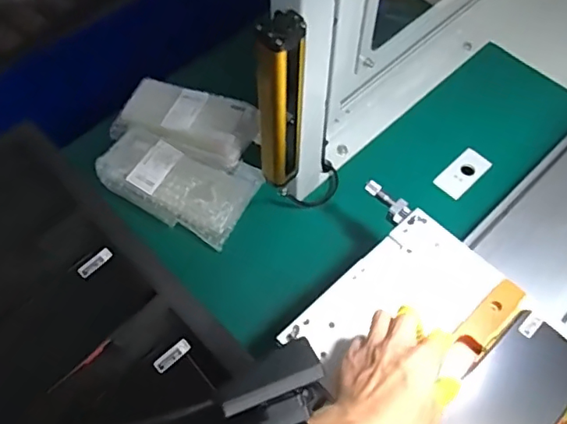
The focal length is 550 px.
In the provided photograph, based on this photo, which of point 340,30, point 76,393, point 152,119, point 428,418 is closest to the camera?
point 428,418

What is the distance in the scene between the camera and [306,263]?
0.636 meters

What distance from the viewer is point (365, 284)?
0.519 meters

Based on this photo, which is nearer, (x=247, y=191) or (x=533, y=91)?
(x=247, y=191)

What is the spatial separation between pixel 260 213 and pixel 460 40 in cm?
38.6

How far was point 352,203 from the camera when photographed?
2.188ft

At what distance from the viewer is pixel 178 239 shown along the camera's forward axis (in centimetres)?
65.4

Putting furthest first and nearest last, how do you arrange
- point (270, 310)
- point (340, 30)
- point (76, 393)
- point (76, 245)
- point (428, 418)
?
point (270, 310), point (340, 30), point (76, 245), point (76, 393), point (428, 418)

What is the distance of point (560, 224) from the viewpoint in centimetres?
56.9

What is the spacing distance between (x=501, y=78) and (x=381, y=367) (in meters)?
0.534

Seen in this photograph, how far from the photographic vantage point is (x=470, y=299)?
495mm

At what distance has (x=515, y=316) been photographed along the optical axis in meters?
0.478

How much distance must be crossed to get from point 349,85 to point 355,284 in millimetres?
250

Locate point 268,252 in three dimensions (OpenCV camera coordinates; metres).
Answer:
(-0.018, 0.049, 0.648)

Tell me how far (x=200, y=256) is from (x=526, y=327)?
0.354m

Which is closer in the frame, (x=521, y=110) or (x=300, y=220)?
(x=300, y=220)

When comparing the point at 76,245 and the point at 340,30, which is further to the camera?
the point at 340,30

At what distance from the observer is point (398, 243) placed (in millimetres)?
536

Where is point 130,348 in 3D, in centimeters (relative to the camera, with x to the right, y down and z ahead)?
(-12.2, 10.8, 43.4)

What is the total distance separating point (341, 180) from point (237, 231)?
0.486 feet

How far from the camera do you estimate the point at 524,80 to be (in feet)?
2.507

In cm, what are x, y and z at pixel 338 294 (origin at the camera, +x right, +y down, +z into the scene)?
(5.1, 7.7, 51.3)

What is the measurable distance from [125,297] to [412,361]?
0.233m
